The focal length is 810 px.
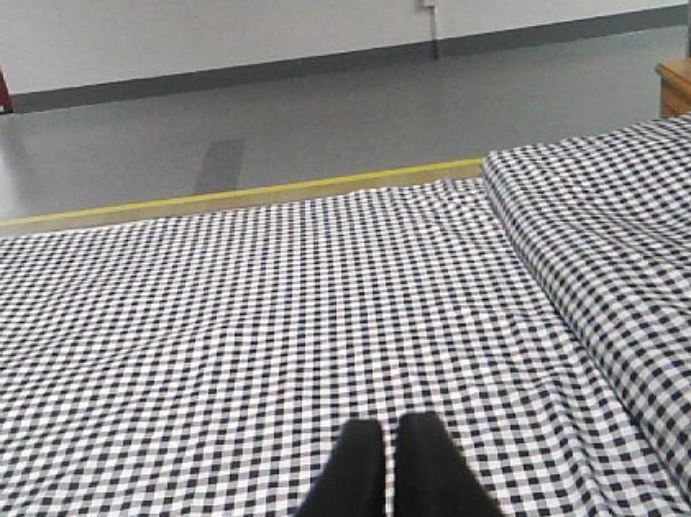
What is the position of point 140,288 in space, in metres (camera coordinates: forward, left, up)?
(1.244, 0.308, -0.045)

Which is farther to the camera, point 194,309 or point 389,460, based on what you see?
point 194,309

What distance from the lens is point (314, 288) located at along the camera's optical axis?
3.820 feet

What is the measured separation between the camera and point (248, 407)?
3.003 ft

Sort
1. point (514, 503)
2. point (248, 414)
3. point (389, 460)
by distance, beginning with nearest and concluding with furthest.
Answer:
1. point (389, 460)
2. point (514, 503)
3. point (248, 414)

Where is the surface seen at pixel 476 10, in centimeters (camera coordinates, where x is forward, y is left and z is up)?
(459.5, -74.3, 140.2)

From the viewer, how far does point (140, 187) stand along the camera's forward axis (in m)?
3.32

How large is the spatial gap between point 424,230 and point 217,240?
35.5 cm

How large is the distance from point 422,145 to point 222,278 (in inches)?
85.92

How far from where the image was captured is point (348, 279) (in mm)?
1172

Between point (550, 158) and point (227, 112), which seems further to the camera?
point (227, 112)

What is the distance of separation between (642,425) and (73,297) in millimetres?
847

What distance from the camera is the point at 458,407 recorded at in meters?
0.86

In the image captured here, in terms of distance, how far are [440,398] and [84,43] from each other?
421.6cm

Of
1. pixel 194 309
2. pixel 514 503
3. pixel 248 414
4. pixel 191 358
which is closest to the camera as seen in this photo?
pixel 514 503

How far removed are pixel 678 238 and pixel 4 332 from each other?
0.92 m

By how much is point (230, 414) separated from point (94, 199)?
255.0cm

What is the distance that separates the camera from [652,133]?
131.9 cm

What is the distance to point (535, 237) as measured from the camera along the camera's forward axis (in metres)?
1.12

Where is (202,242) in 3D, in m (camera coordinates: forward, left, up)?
(1.391, 0.241, 0.027)

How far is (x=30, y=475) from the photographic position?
86.0 cm

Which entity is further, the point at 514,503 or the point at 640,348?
the point at 640,348

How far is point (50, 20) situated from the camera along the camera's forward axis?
4.51m
